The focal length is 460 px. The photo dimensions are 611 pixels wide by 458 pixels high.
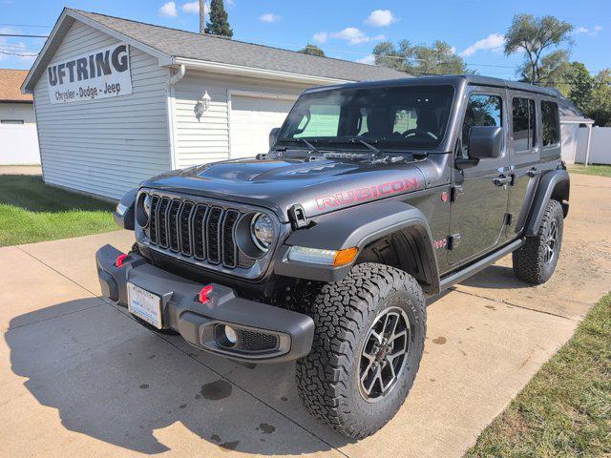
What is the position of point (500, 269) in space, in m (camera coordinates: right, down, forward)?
(2.32, 0.48, 5.52)

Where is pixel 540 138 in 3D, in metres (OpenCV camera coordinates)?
(2.31, -0.88, 4.55)

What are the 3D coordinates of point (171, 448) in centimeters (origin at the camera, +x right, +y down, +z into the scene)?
(-71, 116, 246)

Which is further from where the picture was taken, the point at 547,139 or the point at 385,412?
the point at 547,139

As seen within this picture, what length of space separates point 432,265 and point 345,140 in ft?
4.15

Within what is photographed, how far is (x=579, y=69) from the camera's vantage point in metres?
39.8

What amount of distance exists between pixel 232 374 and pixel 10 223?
6726mm

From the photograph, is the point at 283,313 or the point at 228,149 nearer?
the point at 283,313

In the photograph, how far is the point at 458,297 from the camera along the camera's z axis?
15.1 feet

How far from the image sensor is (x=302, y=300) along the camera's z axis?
2.49 meters

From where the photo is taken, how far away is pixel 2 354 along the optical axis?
3480 millimetres

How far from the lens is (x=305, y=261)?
7.07ft

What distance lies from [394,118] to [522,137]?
1.45m

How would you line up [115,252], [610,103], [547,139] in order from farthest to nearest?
[610,103] → [547,139] → [115,252]

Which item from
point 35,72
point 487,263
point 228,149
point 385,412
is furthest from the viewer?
point 35,72

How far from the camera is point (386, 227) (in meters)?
2.41

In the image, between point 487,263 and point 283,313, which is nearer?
point 283,313

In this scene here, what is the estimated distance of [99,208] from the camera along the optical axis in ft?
32.9

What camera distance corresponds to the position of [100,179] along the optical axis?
37.6 ft

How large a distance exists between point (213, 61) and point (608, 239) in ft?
23.5

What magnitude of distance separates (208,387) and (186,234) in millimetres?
1067

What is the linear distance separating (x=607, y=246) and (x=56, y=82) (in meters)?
12.9

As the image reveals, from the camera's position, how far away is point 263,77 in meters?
9.59
